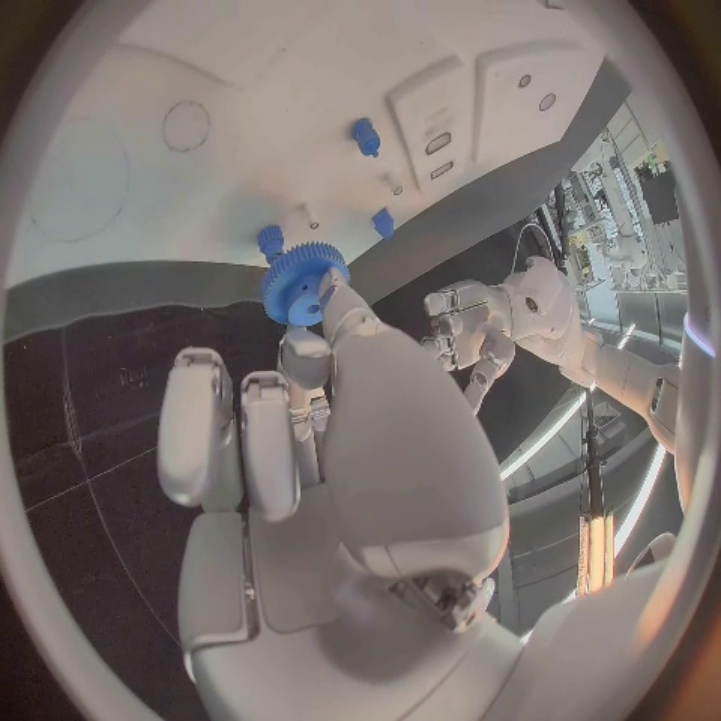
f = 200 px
the surface at (466, 220) to the surface at (370, 173) dist = 28 centimetres
the surface at (181, 287) distance from lens = 15 centimetres
viewer distance to the surface at (466, 220) = 32 centimetres
estimated depth of the surface at (230, 280) = 19 centimetres
the surface at (395, 171) z distance from camera = 15 centimetres
the surface at (239, 214) camera distance = 12 centimetres
